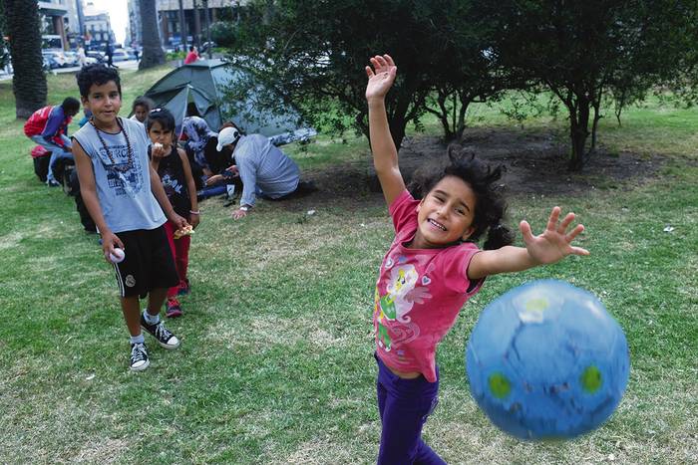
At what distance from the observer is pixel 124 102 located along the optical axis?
19.4m

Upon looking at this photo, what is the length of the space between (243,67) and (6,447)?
5.37 meters

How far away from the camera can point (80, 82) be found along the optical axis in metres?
3.43

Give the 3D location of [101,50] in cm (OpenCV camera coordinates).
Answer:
(-2533, -1865, 6450)

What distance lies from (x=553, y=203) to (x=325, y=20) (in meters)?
3.19

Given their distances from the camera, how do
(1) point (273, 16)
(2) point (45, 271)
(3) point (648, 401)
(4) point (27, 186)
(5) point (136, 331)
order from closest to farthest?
(3) point (648, 401) → (5) point (136, 331) → (2) point (45, 271) → (1) point (273, 16) → (4) point (27, 186)

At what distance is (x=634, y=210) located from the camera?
643 cm

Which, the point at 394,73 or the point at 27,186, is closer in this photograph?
the point at 394,73

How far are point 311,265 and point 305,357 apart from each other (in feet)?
5.42

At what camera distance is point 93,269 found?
5.67m

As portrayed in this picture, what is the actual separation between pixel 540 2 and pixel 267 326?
5.10m

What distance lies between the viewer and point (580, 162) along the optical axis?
8.31 metres

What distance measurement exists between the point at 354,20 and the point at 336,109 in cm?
152

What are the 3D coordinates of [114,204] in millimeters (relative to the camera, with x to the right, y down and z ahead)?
(-1320, -157, 3547)

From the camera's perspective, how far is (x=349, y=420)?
3199 millimetres

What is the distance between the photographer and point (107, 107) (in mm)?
3422

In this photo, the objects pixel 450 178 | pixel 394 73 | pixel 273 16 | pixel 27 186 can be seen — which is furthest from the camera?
pixel 27 186

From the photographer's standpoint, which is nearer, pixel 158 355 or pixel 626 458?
pixel 626 458

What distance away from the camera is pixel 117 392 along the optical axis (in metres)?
3.57

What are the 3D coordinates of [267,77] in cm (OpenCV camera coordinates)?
(-93, -178, 723)

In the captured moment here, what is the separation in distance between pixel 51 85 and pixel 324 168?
2117 cm

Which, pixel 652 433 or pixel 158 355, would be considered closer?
pixel 652 433

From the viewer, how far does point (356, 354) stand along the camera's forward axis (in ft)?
12.6
